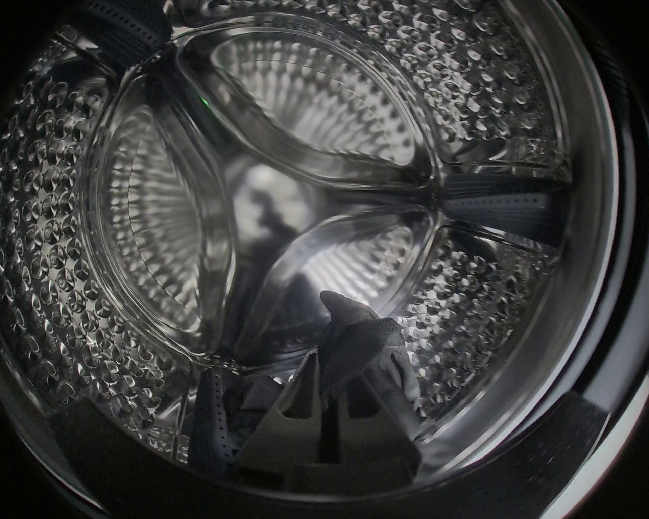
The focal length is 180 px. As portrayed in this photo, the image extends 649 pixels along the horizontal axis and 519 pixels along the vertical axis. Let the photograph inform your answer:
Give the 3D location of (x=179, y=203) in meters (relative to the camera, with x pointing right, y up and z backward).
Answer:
(-0.152, 0.059, -0.149)

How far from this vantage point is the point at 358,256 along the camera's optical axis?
24.6 cm

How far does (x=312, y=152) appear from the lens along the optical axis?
0.544ft

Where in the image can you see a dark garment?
(361, 344)

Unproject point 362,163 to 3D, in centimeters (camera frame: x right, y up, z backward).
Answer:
(4.6, 11.3, -19.0)

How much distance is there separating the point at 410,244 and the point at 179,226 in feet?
1.029

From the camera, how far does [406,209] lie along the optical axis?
230 millimetres

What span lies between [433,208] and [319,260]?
19.6cm

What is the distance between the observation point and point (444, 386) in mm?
166

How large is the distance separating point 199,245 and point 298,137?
157mm

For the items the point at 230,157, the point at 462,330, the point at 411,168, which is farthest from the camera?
the point at 411,168

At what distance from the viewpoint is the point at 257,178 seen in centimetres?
16.1

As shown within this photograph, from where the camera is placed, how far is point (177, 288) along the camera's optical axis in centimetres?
17.5

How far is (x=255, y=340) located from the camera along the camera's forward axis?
24.1 centimetres

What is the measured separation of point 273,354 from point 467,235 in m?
0.327

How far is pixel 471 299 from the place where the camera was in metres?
0.182

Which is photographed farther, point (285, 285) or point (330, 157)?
point (285, 285)

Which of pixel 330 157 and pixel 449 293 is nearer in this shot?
pixel 330 157
